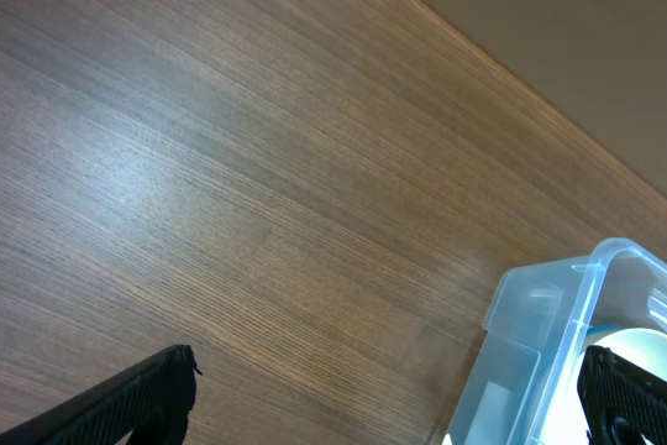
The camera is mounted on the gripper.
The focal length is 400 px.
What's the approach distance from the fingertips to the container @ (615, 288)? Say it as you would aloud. Twenty-three centimetres.
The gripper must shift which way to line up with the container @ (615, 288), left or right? Right.
